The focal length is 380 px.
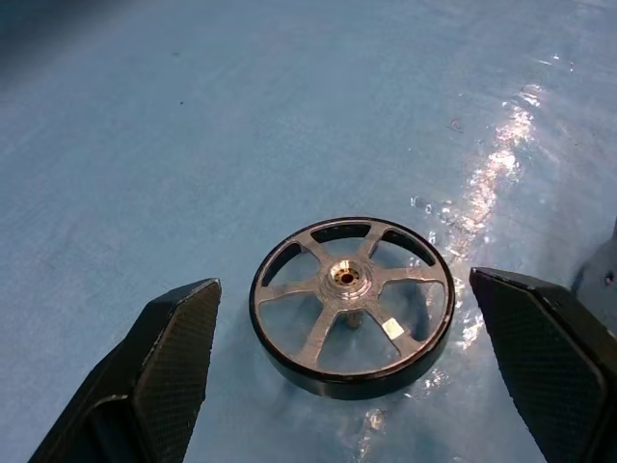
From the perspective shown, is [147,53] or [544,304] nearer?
[544,304]

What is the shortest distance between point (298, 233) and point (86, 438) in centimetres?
11.6

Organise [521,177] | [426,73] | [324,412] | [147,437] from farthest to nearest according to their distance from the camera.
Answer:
[426,73]
[521,177]
[324,412]
[147,437]

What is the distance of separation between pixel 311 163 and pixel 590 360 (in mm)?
168

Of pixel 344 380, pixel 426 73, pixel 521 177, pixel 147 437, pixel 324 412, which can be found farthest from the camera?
pixel 426 73

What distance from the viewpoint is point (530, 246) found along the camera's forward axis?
0.185m

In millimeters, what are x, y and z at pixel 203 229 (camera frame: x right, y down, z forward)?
(-54, -2, 194)

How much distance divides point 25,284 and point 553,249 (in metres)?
0.260

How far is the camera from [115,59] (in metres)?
0.280

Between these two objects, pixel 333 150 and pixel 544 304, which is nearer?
pixel 544 304

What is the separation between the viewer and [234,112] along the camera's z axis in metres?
0.236

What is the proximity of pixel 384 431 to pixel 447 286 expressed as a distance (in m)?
0.058

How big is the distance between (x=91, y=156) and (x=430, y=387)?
0.221 meters

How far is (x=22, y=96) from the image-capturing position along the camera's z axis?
0.859ft

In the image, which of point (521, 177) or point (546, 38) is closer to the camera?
point (521, 177)

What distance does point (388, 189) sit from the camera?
7.97 inches

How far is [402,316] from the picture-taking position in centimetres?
15.8

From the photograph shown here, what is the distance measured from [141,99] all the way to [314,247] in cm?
17.6

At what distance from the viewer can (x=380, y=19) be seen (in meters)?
0.285

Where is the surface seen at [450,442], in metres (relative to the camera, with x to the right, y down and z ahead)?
(0.051, 0.076, 0.136)

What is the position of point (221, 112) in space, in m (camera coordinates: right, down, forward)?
(-0.055, -0.076, 0.237)

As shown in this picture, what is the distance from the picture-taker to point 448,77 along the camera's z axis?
24.3cm

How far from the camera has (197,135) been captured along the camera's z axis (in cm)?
22.7
